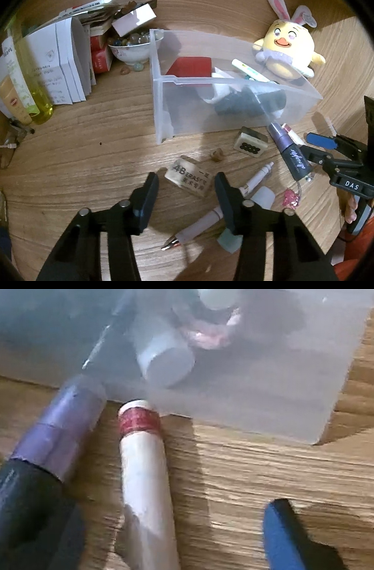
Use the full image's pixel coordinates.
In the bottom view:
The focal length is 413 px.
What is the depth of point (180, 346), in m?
0.128
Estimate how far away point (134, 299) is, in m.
0.117
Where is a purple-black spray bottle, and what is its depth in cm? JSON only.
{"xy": [39, 472], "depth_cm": 12.8}
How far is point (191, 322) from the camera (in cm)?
11.8
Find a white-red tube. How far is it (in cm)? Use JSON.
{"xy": [149, 532], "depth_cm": 12.1}
